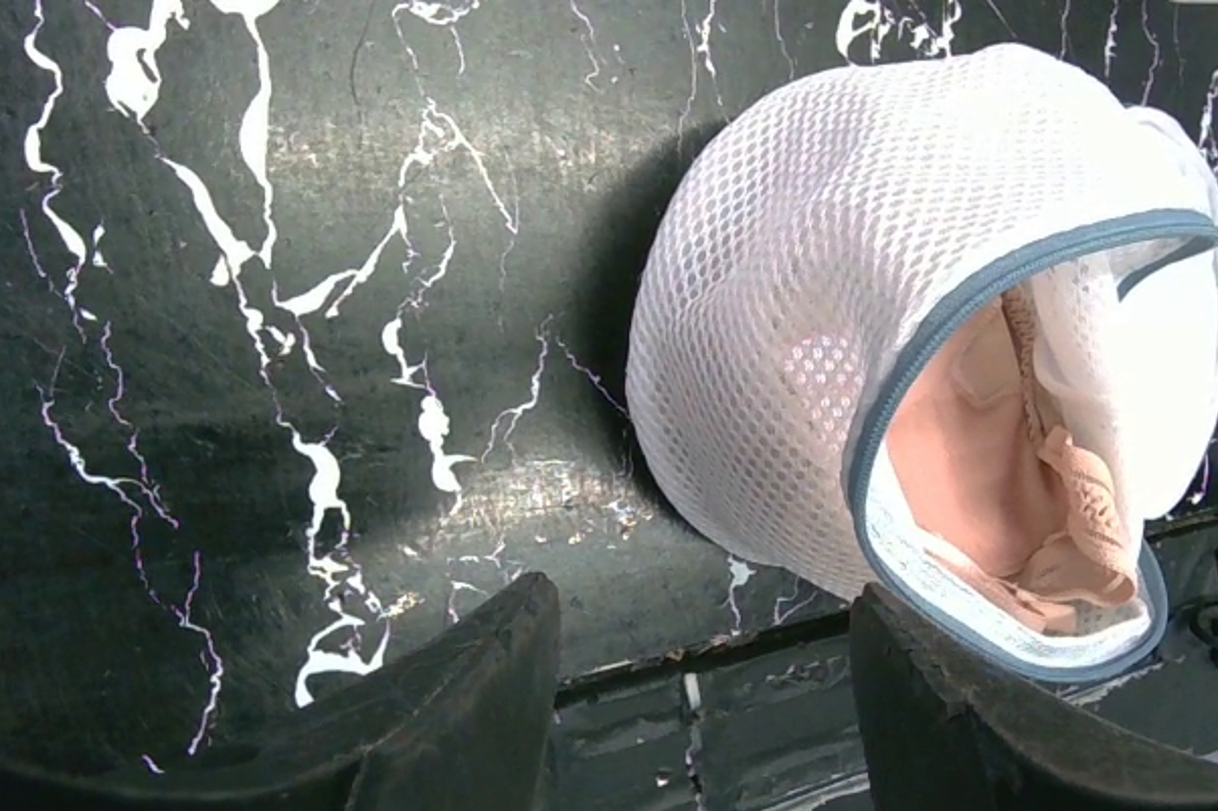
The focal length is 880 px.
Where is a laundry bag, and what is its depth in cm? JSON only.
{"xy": [929, 338], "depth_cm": 15.3}
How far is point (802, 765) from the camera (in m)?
0.34
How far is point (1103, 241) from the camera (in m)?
0.17
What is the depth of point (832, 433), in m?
0.20
